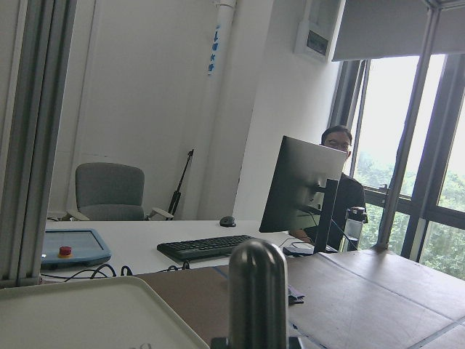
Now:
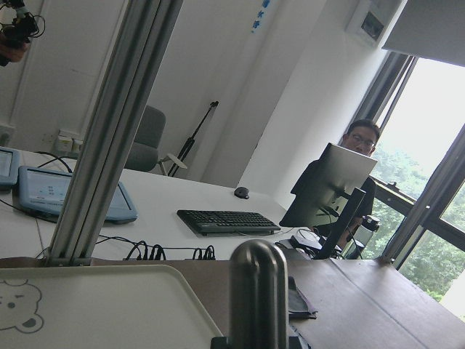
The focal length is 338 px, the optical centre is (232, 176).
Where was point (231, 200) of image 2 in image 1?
[217, 230]
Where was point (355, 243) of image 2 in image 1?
[348, 239]
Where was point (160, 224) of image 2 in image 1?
[138, 259]
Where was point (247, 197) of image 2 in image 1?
[234, 225]
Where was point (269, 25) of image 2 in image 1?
[223, 65]
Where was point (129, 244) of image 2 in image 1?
hidden
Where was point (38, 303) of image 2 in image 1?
out of view
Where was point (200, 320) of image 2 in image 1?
[166, 317]
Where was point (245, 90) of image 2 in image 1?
[216, 131]
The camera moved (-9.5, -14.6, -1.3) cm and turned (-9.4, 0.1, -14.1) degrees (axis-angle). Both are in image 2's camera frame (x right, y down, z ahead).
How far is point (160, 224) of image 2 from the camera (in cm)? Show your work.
Same point in image 1: (138, 259)
Lens distortion: small
Corrected for the turn = (138, 259) rotated by (9.4, -0.1, 14.1) degrees = (129, 178)
Disparity in y = 178 - 224 = -46 px
Pixels from centre = 178 - 176 = 2 px
Depth = (focal length × move down - pixels from centre × move ahead) / disparity = (338 × (-14.6) - 2 × (-1.3)) / (-46) = (-4934.8 - (-2.6)) / (-46) = -4932.2 / (-46) = 107.2 cm
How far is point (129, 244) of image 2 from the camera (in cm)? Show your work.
Same point in image 1: hidden, so can't triangulate
Estimated depth ≈ 87.6 cm
